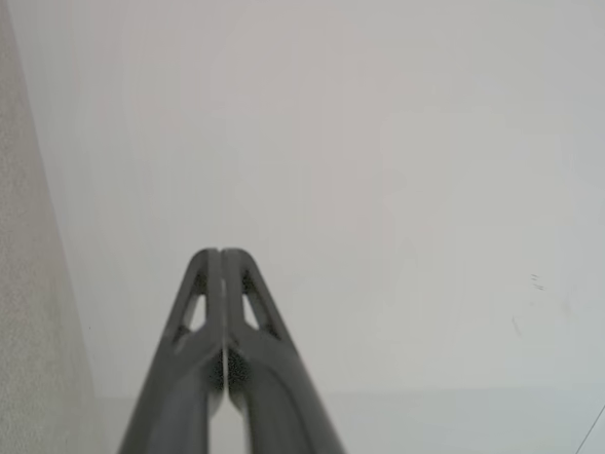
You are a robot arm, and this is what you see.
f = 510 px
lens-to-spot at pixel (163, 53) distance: 0.516 meters
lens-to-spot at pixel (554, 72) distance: 0.563 meters
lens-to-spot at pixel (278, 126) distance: 0.569 meters
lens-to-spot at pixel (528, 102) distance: 0.580 meters
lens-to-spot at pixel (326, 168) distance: 0.602 meters
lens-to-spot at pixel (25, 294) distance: 0.336 meters
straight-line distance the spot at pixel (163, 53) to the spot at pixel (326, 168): 0.226 meters
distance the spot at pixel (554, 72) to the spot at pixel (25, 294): 0.552 meters
